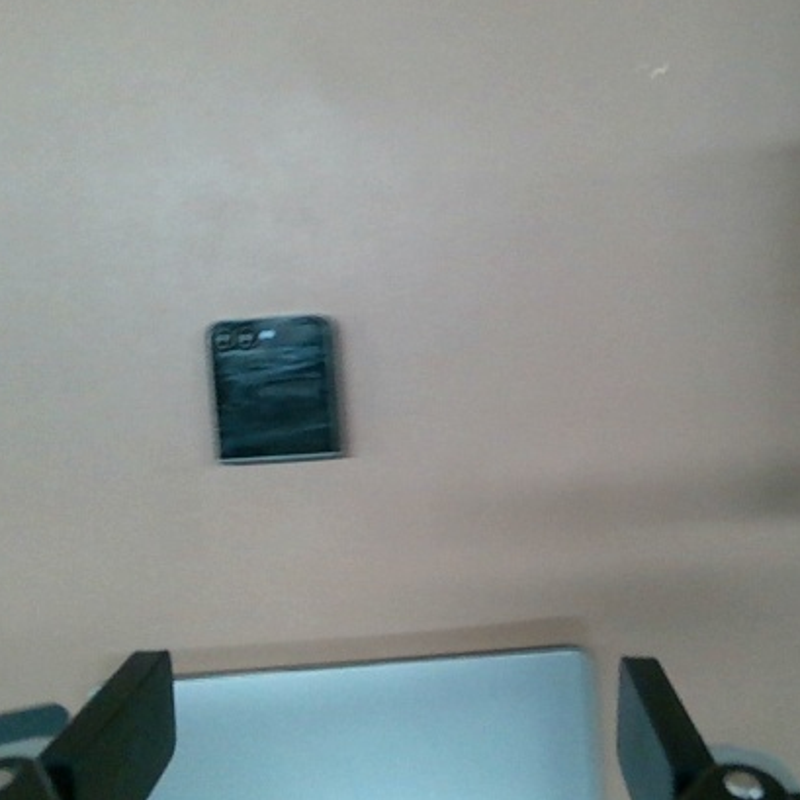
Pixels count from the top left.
Q1. teleop here, will the phone fit between the pads at 5 centimetres open?
A1. No

